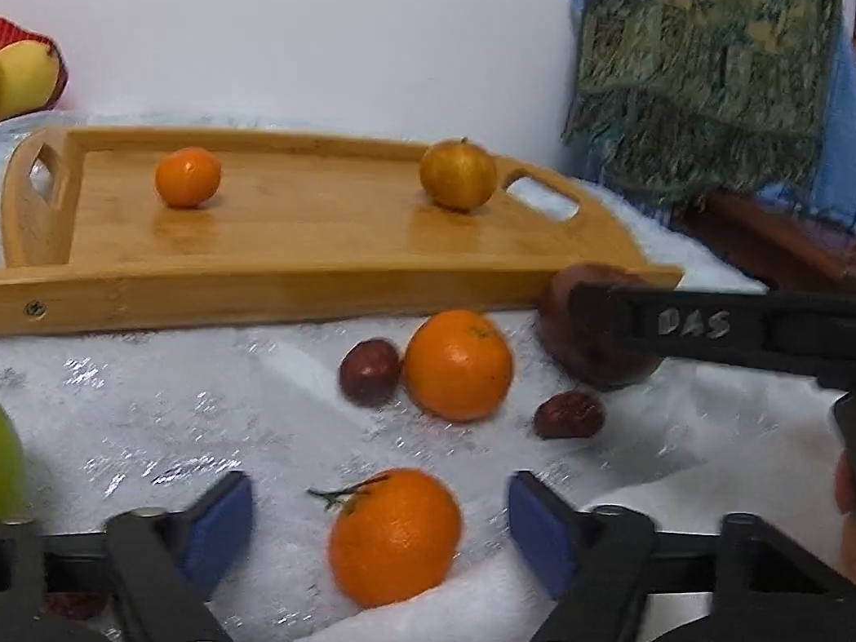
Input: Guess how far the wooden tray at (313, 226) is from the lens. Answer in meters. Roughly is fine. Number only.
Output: 0.34
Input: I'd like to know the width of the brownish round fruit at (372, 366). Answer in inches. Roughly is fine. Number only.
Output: 1
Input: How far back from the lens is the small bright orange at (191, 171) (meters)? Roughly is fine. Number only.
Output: 0.31
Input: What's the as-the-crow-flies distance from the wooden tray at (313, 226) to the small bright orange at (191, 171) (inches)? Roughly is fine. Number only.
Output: 3
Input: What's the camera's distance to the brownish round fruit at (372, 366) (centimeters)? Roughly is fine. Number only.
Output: 22
